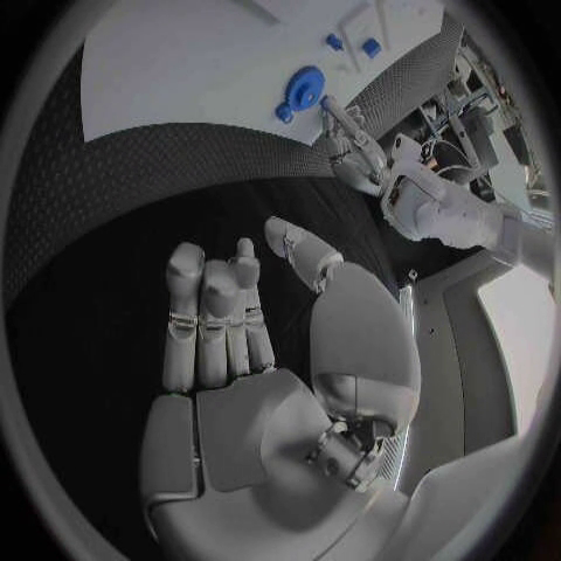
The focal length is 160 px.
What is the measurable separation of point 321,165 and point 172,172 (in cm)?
46.6

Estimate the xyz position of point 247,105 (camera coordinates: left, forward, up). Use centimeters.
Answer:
(3.5, 14.5, 17.1)

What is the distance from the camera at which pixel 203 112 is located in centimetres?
12.1

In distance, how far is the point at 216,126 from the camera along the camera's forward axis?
15.1 cm

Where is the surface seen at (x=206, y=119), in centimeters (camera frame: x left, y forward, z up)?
(7.7, 13.1, 14.4)

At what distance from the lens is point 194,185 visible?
0.704ft

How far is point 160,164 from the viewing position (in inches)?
5.51

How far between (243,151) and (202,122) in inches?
3.92

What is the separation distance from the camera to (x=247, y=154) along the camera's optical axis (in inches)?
9.21

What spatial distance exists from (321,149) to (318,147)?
0.077 feet

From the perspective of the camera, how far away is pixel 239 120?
0.526 feet

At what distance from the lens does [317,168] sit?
1.558 feet

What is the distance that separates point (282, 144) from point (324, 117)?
95 mm

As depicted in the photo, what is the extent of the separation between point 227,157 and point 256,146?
0.054 m

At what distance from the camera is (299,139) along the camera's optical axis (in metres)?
0.273

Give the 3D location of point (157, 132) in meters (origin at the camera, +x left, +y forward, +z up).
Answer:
(0.121, 0.106, 0.121)

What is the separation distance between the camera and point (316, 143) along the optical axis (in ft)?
1.053
